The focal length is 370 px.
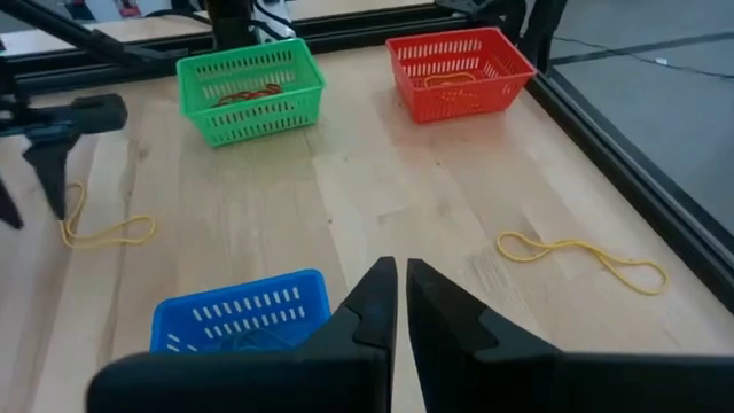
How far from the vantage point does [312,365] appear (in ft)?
0.114

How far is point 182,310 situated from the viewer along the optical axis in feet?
0.826

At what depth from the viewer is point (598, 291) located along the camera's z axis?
317 millimetres

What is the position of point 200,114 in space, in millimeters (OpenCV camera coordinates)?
(-170, -95, 376)

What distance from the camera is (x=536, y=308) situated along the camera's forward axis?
1.009ft

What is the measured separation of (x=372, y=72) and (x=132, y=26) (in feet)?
1.253

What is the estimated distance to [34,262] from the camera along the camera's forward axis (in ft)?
1.079

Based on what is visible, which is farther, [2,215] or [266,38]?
[266,38]

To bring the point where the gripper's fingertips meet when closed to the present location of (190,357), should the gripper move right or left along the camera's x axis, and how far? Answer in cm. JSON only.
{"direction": "left", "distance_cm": 2.7}

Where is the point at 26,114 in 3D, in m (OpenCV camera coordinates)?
(-0.262, -0.072, 0.283)

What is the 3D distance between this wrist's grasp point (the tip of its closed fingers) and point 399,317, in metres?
0.204

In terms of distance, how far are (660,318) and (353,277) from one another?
0.255m

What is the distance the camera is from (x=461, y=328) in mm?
66

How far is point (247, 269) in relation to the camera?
328 millimetres

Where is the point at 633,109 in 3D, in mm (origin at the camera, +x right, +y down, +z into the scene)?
(1325, -490, 1840)

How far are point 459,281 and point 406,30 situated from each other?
1.349 feet

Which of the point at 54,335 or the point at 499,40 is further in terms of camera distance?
the point at 499,40

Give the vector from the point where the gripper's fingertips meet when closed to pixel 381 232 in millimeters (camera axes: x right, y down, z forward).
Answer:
(2, 5, 244)

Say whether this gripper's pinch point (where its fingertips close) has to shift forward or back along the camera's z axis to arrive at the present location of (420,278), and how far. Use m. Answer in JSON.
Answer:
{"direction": "back", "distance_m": 0.019}

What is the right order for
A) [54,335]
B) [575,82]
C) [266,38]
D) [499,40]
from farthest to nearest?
[575,82] → [266,38] → [499,40] → [54,335]

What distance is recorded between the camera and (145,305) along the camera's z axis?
1.002 feet

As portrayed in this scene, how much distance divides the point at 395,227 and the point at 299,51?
0.263 m

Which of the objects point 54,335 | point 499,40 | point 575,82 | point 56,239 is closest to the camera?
point 54,335

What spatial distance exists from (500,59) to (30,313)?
1.821 ft

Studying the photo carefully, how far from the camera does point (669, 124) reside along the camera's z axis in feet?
5.828

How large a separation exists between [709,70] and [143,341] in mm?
2884

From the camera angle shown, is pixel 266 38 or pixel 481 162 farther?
pixel 266 38
